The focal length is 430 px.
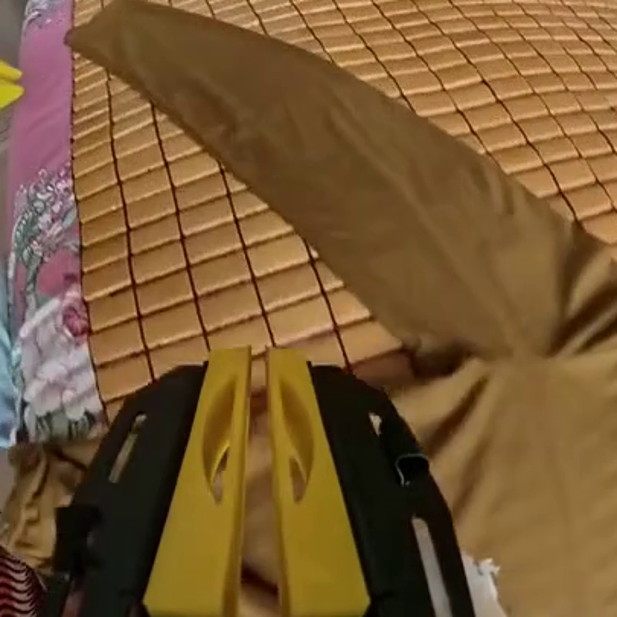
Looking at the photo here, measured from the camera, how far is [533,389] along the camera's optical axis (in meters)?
0.271

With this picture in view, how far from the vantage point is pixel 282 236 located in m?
0.322

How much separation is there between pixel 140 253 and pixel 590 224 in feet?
1.208

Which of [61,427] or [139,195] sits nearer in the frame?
[61,427]

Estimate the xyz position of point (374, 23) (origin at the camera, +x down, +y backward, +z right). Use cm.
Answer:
(-30.6, -40.9, 7.6)

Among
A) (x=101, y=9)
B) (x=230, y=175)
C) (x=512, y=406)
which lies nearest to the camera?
(x=512, y=406)

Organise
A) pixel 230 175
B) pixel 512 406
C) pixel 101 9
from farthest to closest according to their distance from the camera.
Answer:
1. pixel 101 9
2. pixel 230 175
3. pixel 512 406

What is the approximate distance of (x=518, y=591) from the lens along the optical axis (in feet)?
0.743

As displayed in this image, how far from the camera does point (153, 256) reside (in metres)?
0.325

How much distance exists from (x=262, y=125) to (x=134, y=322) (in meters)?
0.200

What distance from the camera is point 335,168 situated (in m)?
0.338

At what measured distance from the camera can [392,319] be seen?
0.293 meters

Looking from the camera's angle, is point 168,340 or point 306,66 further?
point 306,66

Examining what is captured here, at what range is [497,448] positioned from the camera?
0.259 metres

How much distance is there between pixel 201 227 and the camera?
0.329 metres

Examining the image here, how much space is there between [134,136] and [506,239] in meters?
0.338

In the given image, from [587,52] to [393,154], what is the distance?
30.6 cm

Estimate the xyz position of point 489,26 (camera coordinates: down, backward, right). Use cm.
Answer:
(-31.3, -40.3, 20.6)

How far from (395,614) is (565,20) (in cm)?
61.4

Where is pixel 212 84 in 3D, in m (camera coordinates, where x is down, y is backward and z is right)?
(-0.221, -0.386, -0.089)

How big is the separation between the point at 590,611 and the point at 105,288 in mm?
438

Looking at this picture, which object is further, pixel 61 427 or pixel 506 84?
pixel 506 84

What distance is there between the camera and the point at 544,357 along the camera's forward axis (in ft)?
0.915
